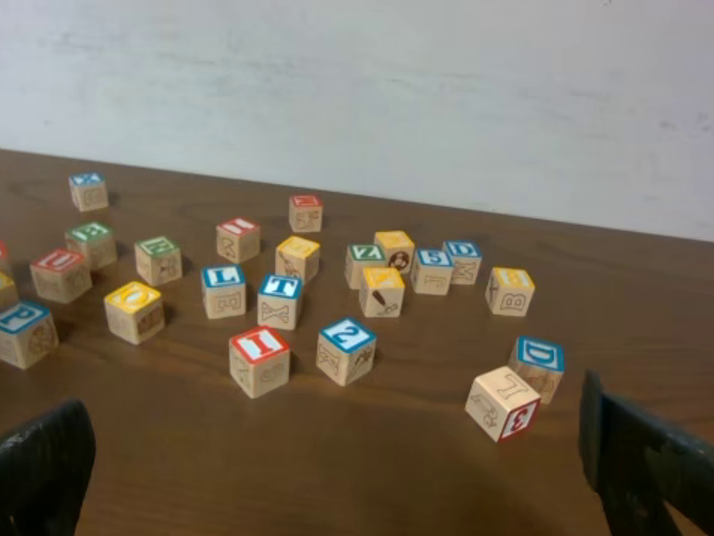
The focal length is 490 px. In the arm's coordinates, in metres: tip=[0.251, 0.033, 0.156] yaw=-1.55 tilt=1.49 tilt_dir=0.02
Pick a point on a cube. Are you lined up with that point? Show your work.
Cube: pixel (505, 399)
Spot straight below the gripper: below the image
Error right in the image ≈ 0.113 m
Error up in the image ≈ 0.155 m
Image right, in the arm's axes = (cos(yaw), sin(yaw)) = (cos(-1.55), sin(-1.55)) = (0.021, -1.000)
Image up, in the arm's axes = (-sin(yaw), cos(yaw)) = (1.000, 0.021)
Move = error right * image right + error up * image up = 0.113 * (0.021, -1.000) + 0.155 * (1.000, 0.021) = (0.157, -0.110) m
New position = tip + move = (0.251, 0.033) + (0.157, -0.110) = (0.408, -0.077) m
Length of the move = sqrt(0.157^2 + (-0.110)^2) = 0.192 m
Lined up (within 0.02 m)? 0.192 >= 0.02, so no
